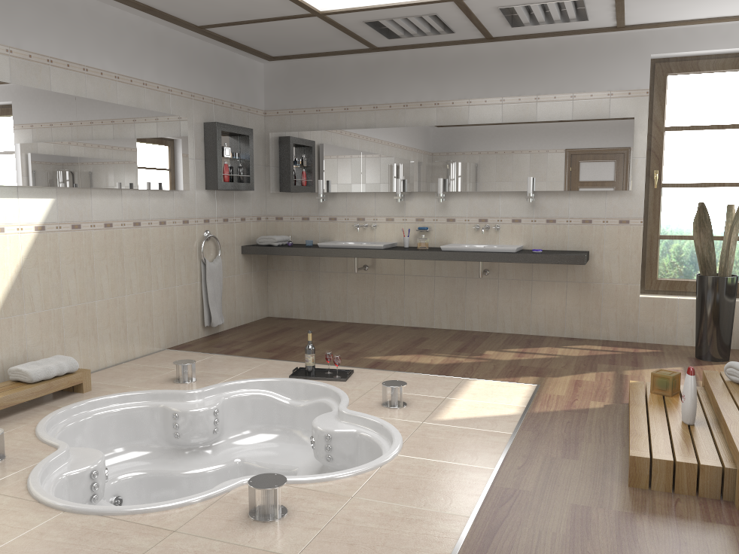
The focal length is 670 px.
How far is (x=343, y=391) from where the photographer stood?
4.28m

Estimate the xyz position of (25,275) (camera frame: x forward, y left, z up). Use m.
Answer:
(4.20, 2.16, 0.01)

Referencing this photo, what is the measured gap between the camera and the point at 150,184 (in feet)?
16.8

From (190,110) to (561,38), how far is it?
10.6 ft

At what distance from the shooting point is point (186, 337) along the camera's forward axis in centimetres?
576

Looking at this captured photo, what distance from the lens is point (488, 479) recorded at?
9.55ft

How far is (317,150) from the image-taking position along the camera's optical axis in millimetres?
6567

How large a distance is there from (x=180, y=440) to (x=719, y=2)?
4.71m

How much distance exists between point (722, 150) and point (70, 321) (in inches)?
207

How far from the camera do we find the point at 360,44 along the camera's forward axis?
19.5 feet

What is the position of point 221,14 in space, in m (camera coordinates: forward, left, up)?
(5.02, 1.11, 1.97)

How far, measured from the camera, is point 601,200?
18.8 ft

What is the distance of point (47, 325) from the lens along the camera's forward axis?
4.37m

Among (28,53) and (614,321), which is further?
(614,321)

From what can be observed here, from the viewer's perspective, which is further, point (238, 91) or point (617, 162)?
point (238, 91)

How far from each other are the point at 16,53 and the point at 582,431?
3.97 m

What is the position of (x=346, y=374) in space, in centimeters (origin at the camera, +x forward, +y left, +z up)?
(465, 16, -68)

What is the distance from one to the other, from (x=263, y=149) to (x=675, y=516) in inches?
210

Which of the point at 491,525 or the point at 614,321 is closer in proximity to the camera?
the point at 491,525

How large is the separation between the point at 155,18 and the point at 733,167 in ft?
15.7

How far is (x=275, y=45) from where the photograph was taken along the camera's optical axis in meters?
6.00

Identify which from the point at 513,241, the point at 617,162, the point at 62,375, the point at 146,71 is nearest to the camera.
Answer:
the point at 62,375

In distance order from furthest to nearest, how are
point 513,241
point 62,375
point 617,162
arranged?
point 513,241 > point 617,162 > point 62,375
